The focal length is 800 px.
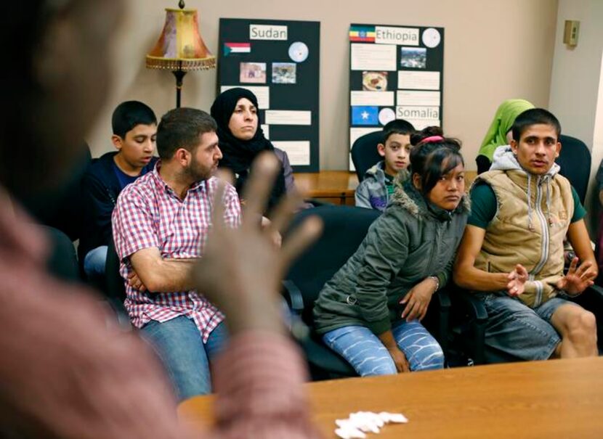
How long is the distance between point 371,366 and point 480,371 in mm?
675

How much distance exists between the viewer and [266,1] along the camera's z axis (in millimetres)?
5328

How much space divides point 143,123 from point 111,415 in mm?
3685

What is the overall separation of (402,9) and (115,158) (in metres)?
2.54

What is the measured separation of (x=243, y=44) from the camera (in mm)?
5266

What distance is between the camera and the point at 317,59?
17.7 ft

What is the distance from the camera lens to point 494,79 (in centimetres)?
585

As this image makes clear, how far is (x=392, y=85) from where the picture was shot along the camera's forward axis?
554 cm

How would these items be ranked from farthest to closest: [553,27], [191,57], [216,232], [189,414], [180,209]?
[553,27] > [191,57] > [180,209] > [189,414] > [216,232]

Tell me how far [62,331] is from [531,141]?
3.26m

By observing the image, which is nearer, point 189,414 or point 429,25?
point 189,414

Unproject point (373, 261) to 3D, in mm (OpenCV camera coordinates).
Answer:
(275, 160, 3041)

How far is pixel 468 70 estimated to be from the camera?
5770mm

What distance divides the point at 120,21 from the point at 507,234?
305cm

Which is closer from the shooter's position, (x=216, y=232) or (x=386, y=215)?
(x=216, y=232)

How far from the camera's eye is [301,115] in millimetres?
5418

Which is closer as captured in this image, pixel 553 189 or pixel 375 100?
pixel 553 189

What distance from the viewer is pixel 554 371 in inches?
89.4

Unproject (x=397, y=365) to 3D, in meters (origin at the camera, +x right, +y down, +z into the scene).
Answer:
(0.36, 0.55, 3.01)

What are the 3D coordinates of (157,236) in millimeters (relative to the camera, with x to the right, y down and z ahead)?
(-531, 61, 2945)

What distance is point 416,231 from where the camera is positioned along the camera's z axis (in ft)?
10.1

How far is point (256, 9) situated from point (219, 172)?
4.69 m

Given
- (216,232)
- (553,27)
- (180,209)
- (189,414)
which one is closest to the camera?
(216,232)
